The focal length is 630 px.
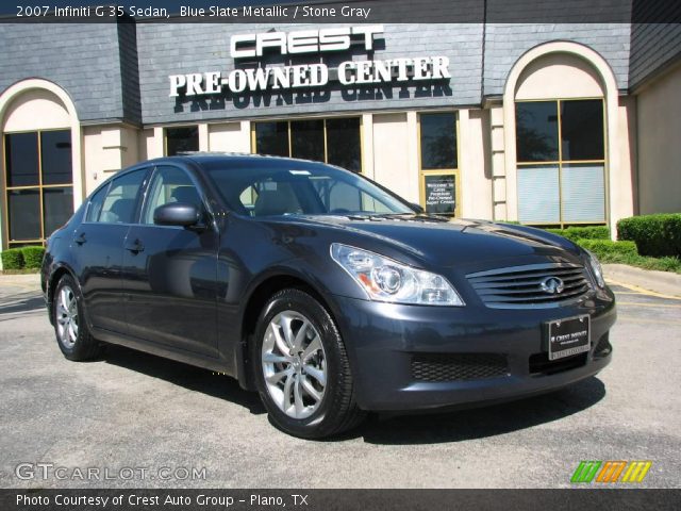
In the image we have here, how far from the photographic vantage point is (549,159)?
16094mm

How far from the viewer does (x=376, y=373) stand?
2998 mm

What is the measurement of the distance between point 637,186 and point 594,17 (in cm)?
441

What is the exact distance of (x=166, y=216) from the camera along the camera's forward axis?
392 centimetres

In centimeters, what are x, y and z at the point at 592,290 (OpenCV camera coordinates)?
(146, 20, 365)

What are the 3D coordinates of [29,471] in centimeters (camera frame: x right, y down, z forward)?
(-152, 105, 306)

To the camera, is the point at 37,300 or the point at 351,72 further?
the point at 351,72

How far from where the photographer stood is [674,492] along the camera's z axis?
8.59 ft

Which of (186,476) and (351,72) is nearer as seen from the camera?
(186,476)

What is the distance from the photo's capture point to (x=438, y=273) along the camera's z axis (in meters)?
3.10

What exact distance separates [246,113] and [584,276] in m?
14.7

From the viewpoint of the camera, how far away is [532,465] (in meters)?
2.92

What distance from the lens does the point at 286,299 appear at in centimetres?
339

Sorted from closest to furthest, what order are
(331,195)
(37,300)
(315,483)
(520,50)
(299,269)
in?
(315,483), (299,269), (331,195), (37,300), (520,50)

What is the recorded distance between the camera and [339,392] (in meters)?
3.11

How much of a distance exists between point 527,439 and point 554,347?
0.50 meters

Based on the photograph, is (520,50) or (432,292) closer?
(432,292)

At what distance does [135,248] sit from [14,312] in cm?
560

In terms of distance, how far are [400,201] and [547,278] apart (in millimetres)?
1886

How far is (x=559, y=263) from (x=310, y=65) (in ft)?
46.3

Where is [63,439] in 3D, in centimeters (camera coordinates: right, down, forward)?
(-155, 103, 351)

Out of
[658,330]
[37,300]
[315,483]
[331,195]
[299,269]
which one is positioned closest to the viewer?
[315,483]

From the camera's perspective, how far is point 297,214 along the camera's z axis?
162 inches
